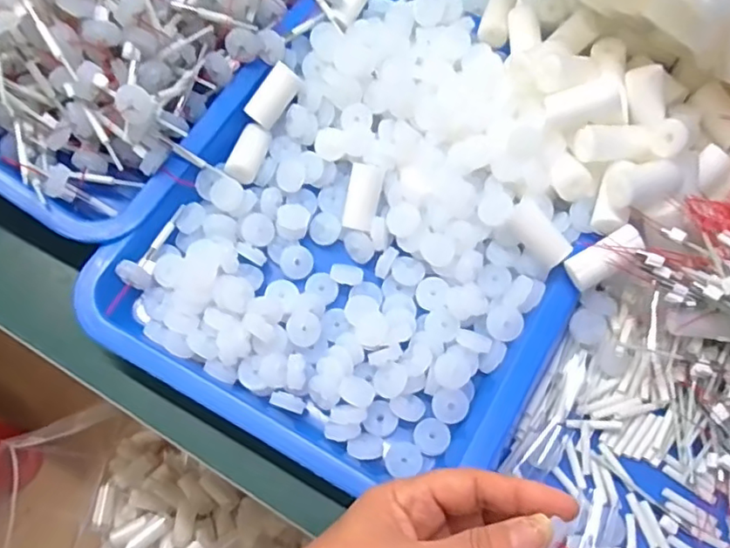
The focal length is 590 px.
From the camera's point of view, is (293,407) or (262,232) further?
(262,232)

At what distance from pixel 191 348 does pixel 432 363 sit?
0.458 feet

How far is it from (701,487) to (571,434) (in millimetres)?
74

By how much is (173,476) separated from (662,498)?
49.1cm

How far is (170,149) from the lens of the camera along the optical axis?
38.2 centimetres

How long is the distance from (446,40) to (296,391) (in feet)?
0.840

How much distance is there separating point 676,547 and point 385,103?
1.048 feet

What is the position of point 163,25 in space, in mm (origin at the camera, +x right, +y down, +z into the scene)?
(-124, -149, 381)

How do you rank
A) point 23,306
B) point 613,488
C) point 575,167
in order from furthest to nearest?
1. point 23,306
2. point 575,167
3. point 613,488

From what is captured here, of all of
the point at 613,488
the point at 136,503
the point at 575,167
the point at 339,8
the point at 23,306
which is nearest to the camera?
the point at 613,488

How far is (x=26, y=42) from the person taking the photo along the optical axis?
35.6 cm

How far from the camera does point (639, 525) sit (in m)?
0.309

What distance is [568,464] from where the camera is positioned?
1.059 feet

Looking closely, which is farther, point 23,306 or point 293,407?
point 23,306

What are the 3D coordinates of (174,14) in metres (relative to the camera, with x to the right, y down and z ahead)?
(-0.119, -0.159, 0.389)

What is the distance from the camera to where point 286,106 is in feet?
1.351

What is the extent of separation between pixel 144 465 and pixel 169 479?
0.145ft

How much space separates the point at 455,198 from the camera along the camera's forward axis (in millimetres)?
373

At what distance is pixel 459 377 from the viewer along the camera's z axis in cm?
32.8

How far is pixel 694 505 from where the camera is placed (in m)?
0.309

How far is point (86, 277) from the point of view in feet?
1.152

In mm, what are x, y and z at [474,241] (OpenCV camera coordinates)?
(67, -18, 368)

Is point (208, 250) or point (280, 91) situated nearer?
point (208, 250)
